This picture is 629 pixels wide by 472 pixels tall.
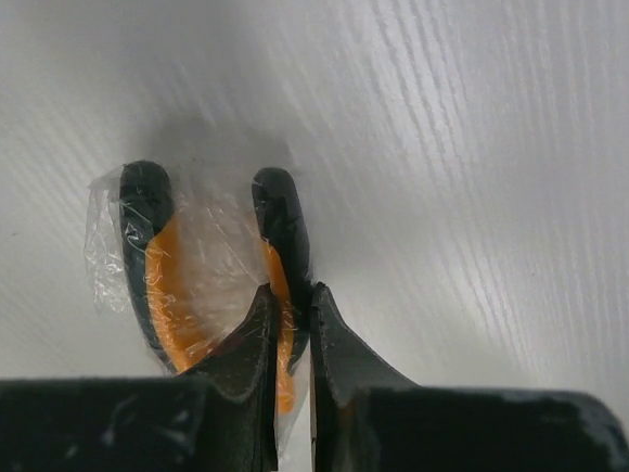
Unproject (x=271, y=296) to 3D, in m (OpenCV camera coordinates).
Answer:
(-0.013, 0.018, 0.129)

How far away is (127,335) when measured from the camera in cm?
16.2

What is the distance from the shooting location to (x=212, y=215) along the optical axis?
0.446 feet

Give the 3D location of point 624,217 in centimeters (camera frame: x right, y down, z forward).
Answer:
(11.2, -0.7, 15.3)

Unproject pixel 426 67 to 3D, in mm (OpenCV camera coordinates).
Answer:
(32, -48, 122)

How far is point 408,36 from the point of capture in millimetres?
117

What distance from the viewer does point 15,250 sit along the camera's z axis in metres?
0.140

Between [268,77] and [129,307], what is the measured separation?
0.096m

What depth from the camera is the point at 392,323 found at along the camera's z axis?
0.170m

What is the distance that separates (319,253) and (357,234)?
0.015 metres

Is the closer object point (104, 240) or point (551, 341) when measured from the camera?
point (104, 240)

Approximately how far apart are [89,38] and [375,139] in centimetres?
8.4

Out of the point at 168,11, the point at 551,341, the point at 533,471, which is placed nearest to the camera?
the point at 533,471

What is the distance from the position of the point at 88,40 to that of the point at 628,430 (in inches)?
11.52

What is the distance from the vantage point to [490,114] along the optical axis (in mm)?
130

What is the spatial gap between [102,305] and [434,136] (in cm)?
12.9

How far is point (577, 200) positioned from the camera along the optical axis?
0.486ft

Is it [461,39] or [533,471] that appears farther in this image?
[461,39]

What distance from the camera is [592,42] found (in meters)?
0.122

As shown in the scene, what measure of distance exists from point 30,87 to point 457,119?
123mm

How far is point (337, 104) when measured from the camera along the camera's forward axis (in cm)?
12.5

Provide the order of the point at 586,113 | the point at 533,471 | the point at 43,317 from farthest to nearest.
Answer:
the point at 43,317 → the point at 586,113 → the point at 533,471

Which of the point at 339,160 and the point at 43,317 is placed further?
the point at 43,317
